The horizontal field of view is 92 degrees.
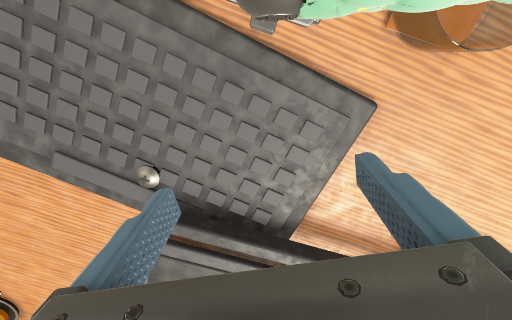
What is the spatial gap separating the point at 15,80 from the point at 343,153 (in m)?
0.686

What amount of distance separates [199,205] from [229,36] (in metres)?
0.379

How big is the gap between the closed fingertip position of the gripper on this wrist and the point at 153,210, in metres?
0.063

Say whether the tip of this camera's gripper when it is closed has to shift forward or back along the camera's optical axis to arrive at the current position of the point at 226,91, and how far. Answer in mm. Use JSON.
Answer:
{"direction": "forward", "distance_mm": 334}

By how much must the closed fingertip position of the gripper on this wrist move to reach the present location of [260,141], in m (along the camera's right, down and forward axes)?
(0.006, -0.055, 0.381)

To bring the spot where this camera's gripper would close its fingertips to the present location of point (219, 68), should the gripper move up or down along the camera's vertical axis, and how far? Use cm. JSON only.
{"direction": "up", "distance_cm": 19.1}

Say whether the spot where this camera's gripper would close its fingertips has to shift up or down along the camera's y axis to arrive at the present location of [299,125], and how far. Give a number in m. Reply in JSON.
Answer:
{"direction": "up", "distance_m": 0.087}

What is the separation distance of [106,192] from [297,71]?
0.526m

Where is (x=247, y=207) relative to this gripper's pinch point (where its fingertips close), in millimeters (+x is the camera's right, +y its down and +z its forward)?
(-24, 97, 440)

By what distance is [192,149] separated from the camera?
0.546 m

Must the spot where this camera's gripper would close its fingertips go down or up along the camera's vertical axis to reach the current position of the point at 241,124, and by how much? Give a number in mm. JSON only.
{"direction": "up", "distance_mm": 89}

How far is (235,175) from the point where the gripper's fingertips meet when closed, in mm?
411

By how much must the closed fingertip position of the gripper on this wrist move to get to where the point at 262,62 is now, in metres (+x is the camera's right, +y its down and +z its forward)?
(0.009, -0.202, 0.324)

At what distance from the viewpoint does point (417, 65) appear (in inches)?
19.19

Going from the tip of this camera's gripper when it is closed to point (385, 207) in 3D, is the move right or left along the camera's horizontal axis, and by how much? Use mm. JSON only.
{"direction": "right", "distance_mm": 53}

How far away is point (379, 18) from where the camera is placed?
1.504 ft

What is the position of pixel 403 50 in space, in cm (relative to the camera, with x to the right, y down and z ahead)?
(28.4, -21.1, 47.8)

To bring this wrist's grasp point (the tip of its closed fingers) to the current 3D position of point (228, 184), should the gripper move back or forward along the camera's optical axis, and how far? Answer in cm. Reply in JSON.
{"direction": "forward", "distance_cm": 41.7}

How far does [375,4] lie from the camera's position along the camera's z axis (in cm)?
17.4

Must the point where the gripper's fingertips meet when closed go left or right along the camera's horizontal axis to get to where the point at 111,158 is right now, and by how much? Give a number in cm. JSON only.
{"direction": "left", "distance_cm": 32.6}
